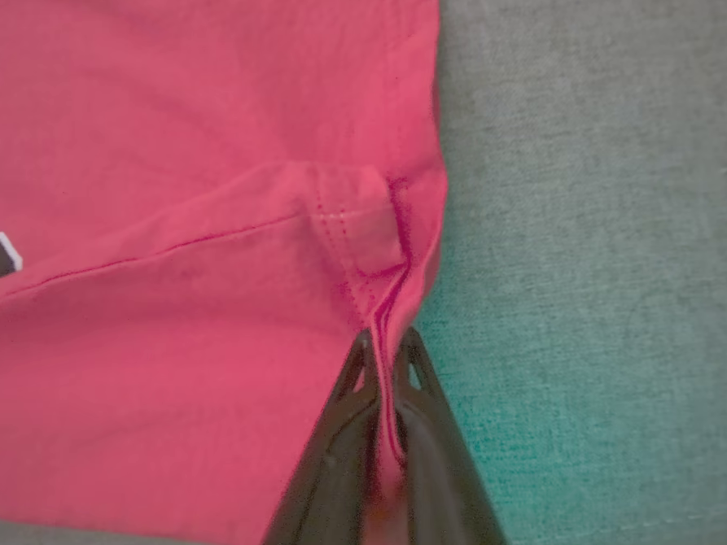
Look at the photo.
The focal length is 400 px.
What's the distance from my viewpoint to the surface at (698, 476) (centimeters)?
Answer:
Around 9.6 cm.
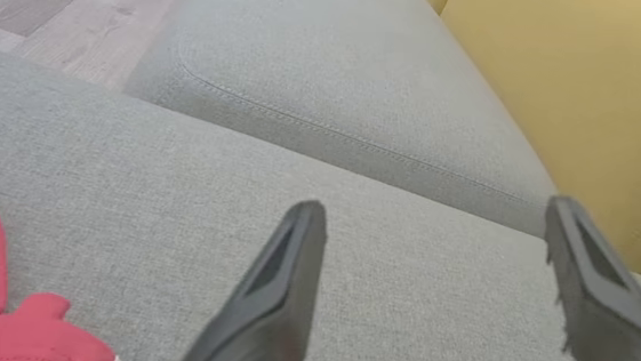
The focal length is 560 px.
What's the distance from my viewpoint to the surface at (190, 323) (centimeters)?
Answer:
Around 26.9 cm.
